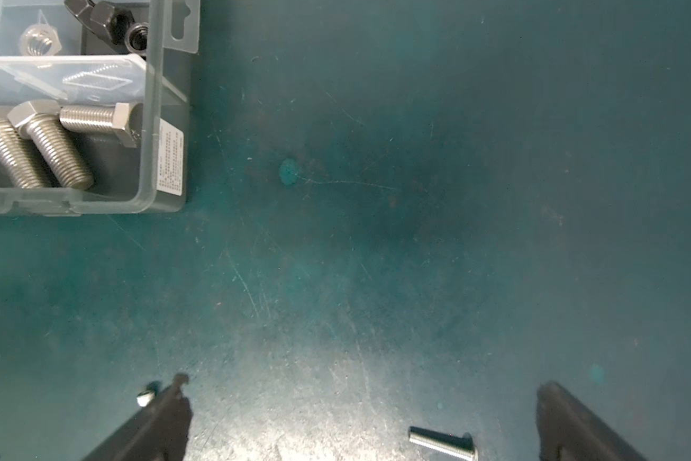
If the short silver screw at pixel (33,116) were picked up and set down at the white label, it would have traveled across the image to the right.
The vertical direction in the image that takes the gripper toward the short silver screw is up.
